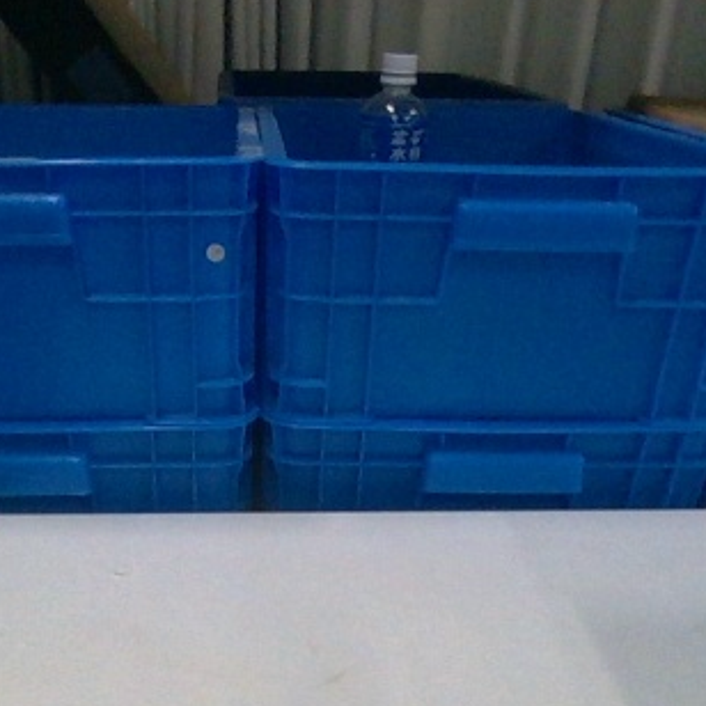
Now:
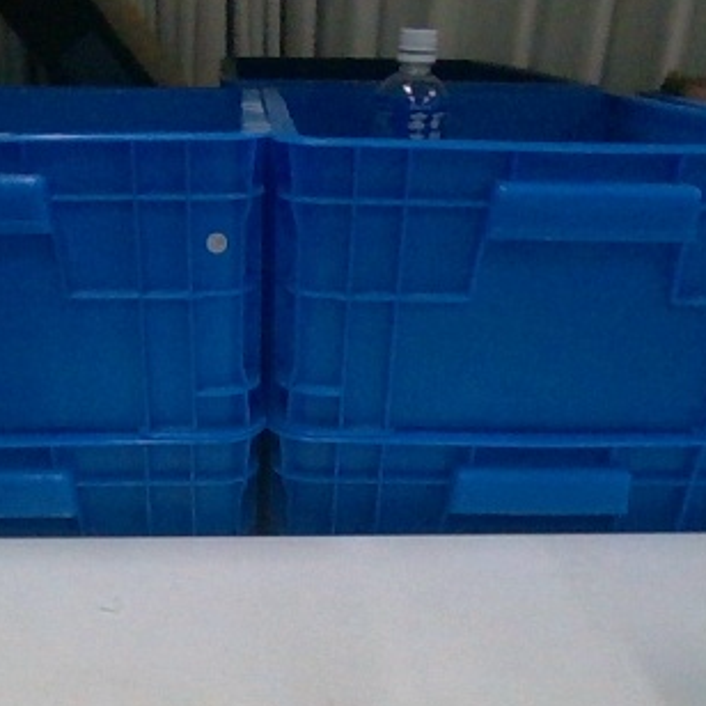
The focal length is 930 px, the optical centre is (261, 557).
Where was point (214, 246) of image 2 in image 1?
[213, 256]
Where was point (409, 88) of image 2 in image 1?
[391, 107]
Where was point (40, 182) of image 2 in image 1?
[61, 200]
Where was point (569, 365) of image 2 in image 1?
[527, 361]
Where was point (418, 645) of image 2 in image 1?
[391, 604]
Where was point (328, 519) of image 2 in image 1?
[315, 498]
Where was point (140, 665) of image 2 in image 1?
[149, 620]
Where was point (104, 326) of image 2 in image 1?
[116, 326]
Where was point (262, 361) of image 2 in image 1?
[256, 357]
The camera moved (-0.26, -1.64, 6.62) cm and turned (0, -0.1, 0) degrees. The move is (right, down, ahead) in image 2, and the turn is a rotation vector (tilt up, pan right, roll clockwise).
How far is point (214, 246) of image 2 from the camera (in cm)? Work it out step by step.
In image 1: (213, 256)
Lens distortion: small
With the camera's turn undone = (213, 256) rotated by (0, 0.1, 0) degrees = (215, 256)
Shift in y = 256 - 246 = 10 px
Pixels from centre = 256 - 557 = -301 px
Depth = (focal length × move down - pixels from centre × move ahead) / shift = (930 × (-1.64) - (-301) × 6.62) / 10 = (-1525.2 - (-1992.62)) / 10 = 467.42 / 10 = 46.7 cm
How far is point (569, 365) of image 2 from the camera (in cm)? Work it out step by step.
In image 1: (527, 361)
Lens distortion: small
With the camera's turn undone = (527, 361) rotated by (0, 0.1, 0) degrees = (529, 361)
Shift in x = 529 - 569 = -40 px
Pixels from centre = 529 - 261 = 268 px
Depth = (focal length × move right - pixels from centre × move ahead) / shift = (930 × (-0.26) - 268 × 6.62) / (-40) = (-241.8 - 1774.16) / (-40) = -2015.96 / (-40) = 50.4 cm
